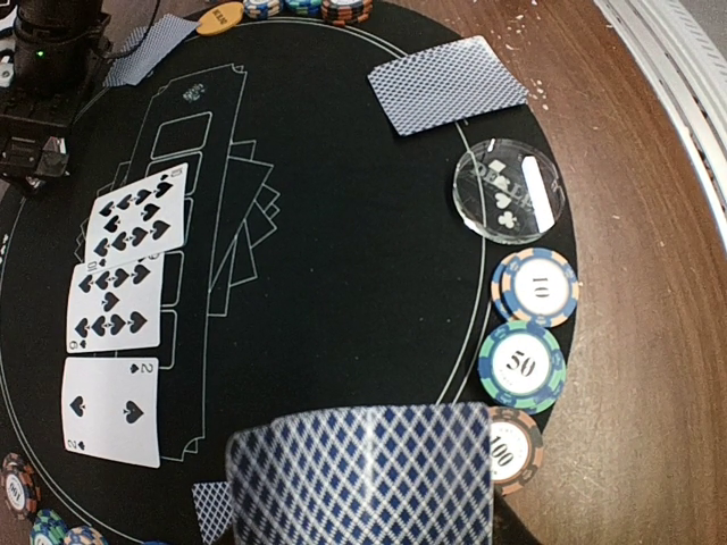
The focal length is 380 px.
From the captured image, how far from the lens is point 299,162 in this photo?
0.21 m

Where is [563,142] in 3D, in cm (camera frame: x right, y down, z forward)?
(11.6, -8.7, 20.3)

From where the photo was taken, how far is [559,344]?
0.17m

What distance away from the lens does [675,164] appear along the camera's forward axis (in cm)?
19.3

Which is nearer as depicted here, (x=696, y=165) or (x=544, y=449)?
(x=544, y=449)

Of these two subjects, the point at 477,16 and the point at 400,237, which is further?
the point at 477,16

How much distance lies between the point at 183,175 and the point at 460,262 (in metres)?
0.18

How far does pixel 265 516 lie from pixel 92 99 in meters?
0.39

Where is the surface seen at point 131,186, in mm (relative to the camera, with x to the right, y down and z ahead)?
(-170, -68, 225)

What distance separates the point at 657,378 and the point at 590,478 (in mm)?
63

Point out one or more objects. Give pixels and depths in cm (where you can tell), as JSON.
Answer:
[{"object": "clear round dealer button", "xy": [508, 191]}, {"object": "blue-backed playing card", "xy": [364, 478], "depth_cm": 5.6}]

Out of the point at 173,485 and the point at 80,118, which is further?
the point at 80,118

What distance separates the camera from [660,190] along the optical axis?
188 mm

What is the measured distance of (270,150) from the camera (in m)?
0.22

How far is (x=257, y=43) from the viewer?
0.25 metres

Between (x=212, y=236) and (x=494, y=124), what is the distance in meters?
0.18

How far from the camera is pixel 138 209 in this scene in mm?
216

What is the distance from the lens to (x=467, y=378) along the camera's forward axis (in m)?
0.17
